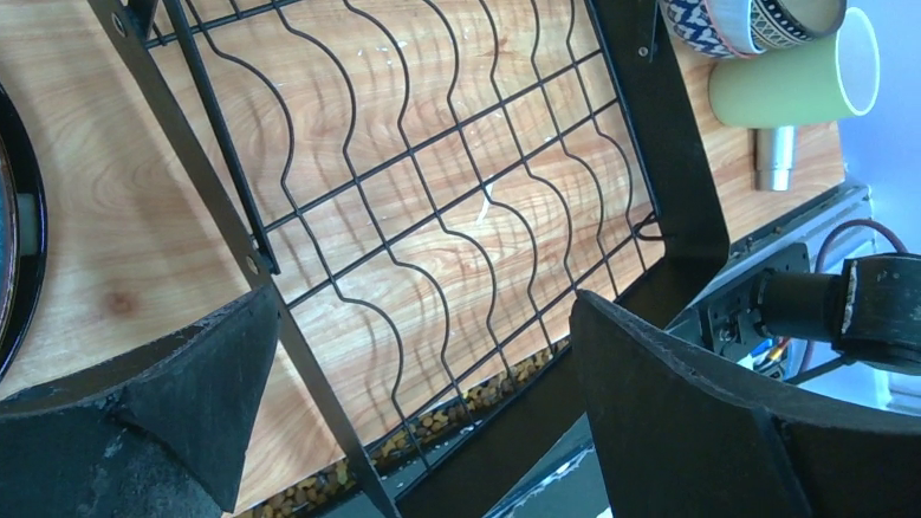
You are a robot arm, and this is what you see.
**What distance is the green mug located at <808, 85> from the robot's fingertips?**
Approx. 399 millimetres.

